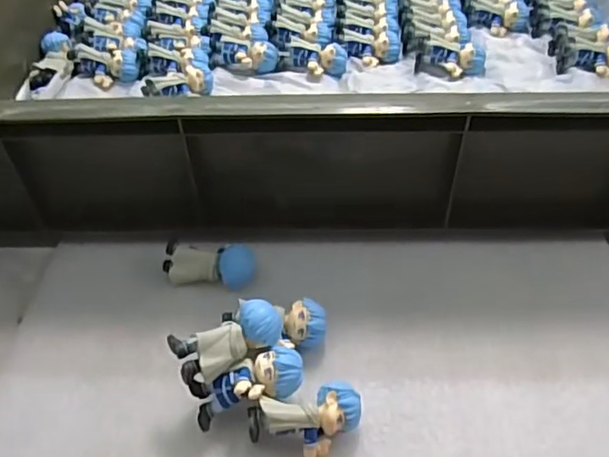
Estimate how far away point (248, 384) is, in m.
0.32
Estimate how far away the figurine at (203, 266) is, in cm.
41.2
